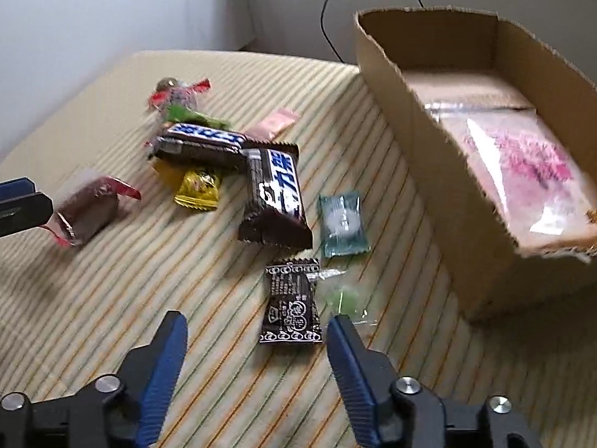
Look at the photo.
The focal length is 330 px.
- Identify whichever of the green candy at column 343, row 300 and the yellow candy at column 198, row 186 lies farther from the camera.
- the yellow candy
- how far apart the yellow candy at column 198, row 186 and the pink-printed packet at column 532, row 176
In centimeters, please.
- 19.5 cm
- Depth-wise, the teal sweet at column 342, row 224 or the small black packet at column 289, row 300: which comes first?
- the small black packet
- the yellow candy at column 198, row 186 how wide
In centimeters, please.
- 2.7 cm
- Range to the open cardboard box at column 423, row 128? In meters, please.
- 0.144 m
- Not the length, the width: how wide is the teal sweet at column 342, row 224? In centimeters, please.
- 2.3 cm
